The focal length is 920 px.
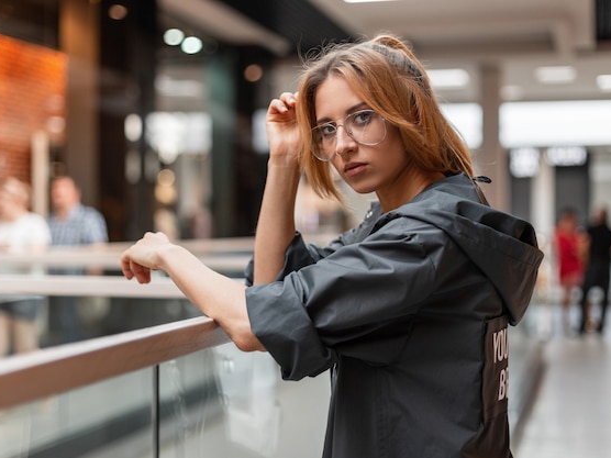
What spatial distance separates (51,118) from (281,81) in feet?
18.6

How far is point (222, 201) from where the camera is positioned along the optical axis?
12736 mm

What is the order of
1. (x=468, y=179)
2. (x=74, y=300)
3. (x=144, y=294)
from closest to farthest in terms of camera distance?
(x=468, y=179) → (x=144, y=294) → (x=74, y=300)

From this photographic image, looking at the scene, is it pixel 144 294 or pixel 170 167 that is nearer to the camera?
pixel 144 294

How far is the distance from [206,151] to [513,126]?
331 inches

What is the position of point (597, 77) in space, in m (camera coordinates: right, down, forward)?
(4.45, -2.31, 14.07)

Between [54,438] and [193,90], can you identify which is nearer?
[54,438]

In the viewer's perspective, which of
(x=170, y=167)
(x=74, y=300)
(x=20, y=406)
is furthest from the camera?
(x=170, y=167)

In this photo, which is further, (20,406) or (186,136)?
(186,136)

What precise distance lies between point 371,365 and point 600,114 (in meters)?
17.8

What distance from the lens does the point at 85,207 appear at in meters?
9.05

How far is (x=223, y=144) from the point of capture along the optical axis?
1281cm

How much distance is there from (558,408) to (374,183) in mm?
6156

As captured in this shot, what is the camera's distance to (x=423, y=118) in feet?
4.96

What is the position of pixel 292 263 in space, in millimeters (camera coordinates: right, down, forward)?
(-24, 65, 1745)

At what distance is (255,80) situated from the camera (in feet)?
43.0

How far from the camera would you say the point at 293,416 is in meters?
2.76

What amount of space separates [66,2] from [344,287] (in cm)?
845

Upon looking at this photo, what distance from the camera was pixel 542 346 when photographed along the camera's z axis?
35.4 ft

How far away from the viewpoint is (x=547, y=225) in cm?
1888

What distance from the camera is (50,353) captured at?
1235mm

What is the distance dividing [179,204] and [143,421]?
9642 mm

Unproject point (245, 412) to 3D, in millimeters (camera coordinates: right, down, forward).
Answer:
(-157, 479, 2399)
